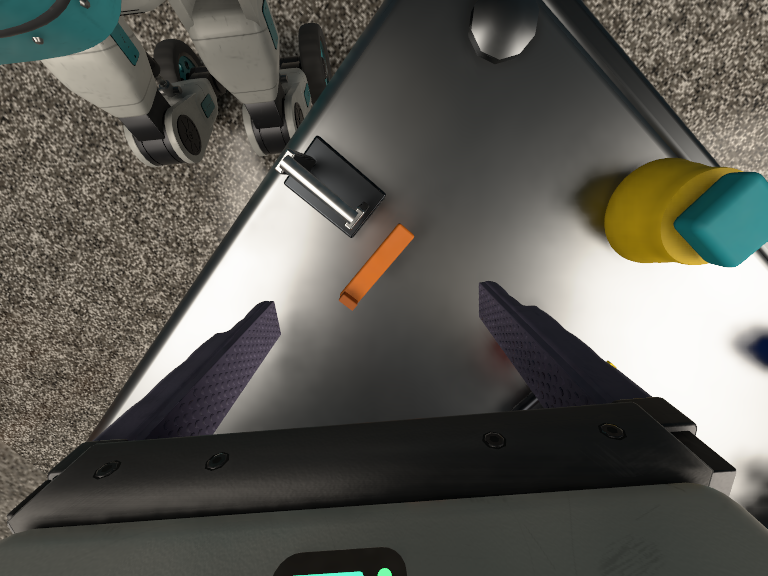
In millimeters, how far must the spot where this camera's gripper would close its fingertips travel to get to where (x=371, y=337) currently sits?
192

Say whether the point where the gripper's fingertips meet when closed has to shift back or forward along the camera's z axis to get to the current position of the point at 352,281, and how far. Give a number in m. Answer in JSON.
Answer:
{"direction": "forward", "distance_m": 0.085}

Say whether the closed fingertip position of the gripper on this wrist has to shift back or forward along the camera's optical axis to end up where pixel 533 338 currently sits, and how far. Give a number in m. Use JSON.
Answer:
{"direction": "back", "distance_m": 0.079}

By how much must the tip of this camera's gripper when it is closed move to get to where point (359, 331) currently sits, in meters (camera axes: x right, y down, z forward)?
(-0.025, 0.039, 0.184)

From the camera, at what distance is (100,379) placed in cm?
139.6

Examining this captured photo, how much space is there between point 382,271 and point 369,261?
15 mm

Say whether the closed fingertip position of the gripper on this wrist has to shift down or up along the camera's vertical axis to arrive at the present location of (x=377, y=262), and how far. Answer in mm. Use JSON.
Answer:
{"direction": "up", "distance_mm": 36}

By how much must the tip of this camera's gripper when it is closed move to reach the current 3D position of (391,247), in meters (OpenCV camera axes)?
(0.011, -0.049, 0.075)

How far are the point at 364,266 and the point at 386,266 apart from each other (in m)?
0.02

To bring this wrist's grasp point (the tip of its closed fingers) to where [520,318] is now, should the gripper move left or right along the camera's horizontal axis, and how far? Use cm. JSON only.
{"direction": "right", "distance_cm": 6.6}

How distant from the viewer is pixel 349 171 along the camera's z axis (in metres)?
0.33

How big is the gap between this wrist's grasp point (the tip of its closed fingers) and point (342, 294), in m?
0.09

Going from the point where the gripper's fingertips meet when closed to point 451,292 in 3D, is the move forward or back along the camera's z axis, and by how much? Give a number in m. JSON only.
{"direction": "forward", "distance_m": 0.168}

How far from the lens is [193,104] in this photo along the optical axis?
77.6 cm

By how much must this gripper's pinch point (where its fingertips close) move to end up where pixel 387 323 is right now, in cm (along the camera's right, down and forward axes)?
(0.8, 2.9, 18.0)

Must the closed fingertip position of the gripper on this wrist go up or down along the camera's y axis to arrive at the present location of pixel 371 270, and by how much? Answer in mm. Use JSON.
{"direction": "up", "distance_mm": 29}

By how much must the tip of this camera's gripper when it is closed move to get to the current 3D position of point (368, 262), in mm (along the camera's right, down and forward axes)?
(-10, -36, 80)

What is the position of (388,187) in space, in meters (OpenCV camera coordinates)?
(0.005, -0.106, 0.340)

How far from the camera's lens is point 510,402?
422 mm

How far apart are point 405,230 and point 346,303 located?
0.270 feet
